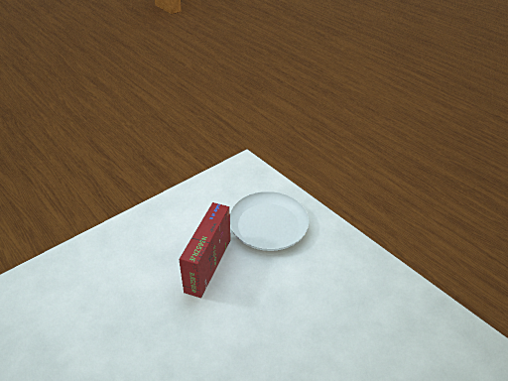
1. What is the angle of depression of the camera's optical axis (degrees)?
42
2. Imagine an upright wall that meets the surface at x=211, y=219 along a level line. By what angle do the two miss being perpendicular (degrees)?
0
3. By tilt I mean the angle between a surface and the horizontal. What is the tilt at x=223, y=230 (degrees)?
90
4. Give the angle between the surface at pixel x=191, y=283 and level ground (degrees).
90
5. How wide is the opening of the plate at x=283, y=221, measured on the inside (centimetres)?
15.5
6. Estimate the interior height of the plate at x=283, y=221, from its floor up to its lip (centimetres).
1.9
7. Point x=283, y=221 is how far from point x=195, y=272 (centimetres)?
24.8
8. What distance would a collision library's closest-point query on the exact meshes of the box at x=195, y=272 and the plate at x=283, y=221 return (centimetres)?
0.6
